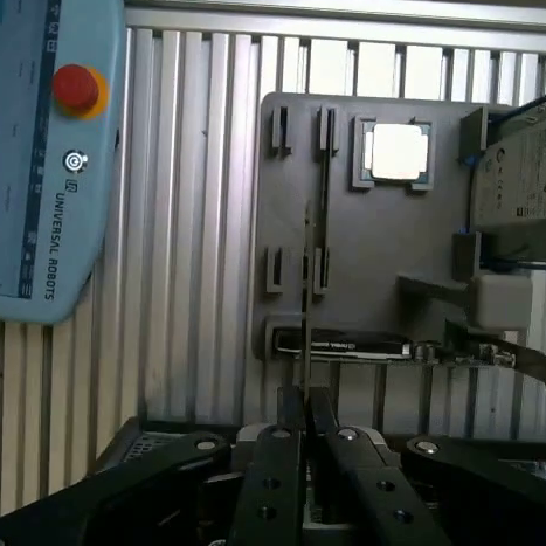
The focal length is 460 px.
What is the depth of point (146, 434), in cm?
37.2
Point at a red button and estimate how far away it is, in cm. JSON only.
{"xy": [75, 87], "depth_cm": 31.0}
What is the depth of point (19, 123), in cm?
33.5
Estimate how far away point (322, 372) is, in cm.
38.5
